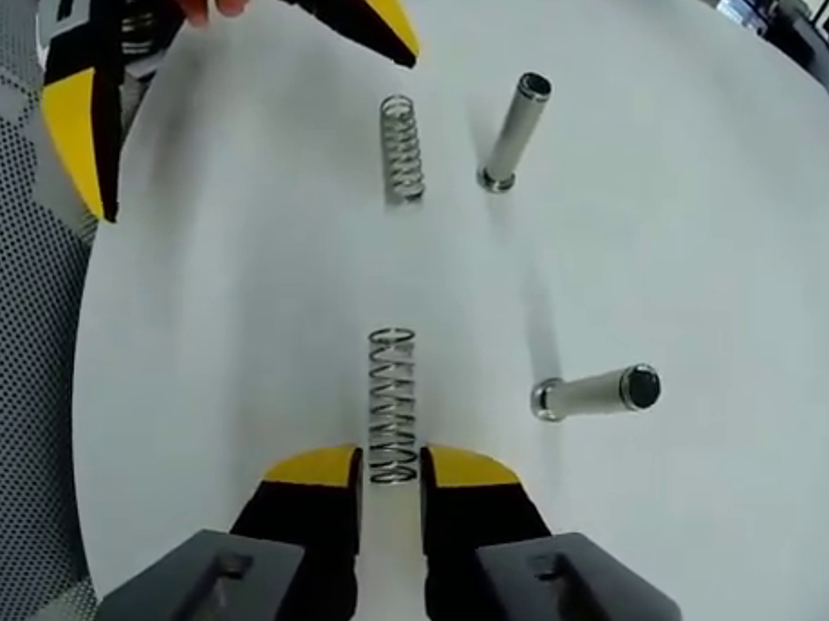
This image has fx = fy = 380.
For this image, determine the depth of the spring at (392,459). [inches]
About 4.7 in.
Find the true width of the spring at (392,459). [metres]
About 0.016 m.
